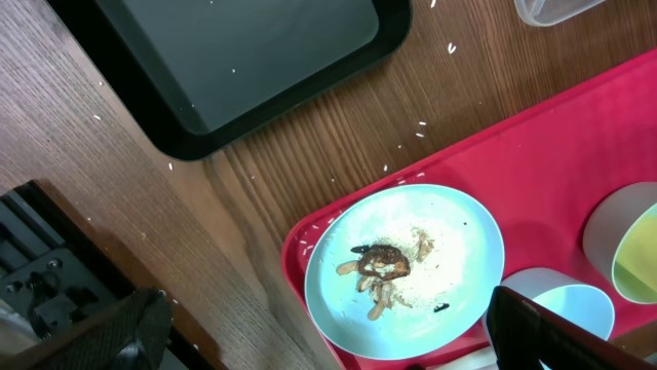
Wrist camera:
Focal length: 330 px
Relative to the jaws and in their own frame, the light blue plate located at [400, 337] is 72 millimeters right, 213 millimeters down and 163 millimeters forward.
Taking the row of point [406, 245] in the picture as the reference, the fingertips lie below it.
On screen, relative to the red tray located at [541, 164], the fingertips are lower.
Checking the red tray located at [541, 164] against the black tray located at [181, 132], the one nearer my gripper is the black tray.
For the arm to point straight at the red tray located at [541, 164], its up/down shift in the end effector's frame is 43 millimeters down.
